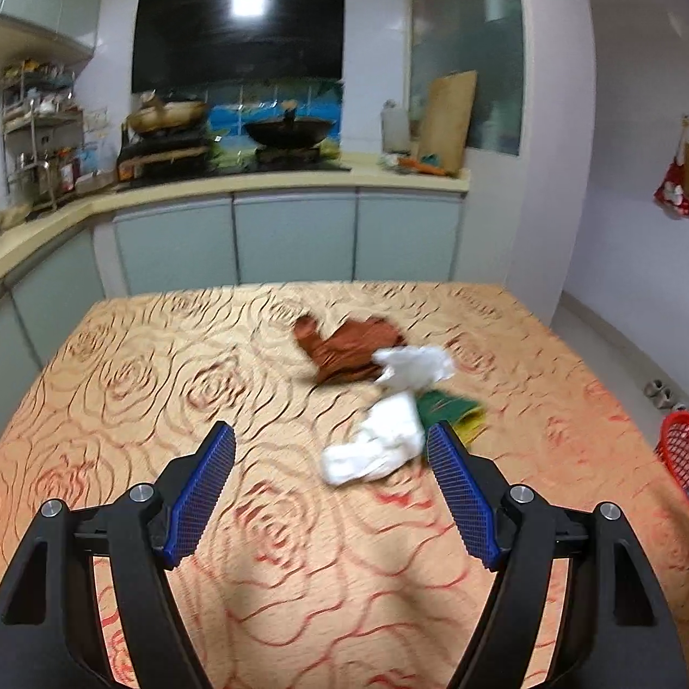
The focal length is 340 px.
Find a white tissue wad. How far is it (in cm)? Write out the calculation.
Pixel: (412, 368)
Edges: (383, 368), (454, 368)
Span in pixels = 454 - 383 = 71 px
Real span ~ 5.4 cm
Depth = focal length * real span / span in pixels = 340 * 5.4 / 71 = 25.9 cm
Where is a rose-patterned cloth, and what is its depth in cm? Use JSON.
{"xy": [306, 584], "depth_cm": 15.4}
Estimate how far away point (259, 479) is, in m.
0.214
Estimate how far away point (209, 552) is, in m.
0.165
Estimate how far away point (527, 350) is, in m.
0.348
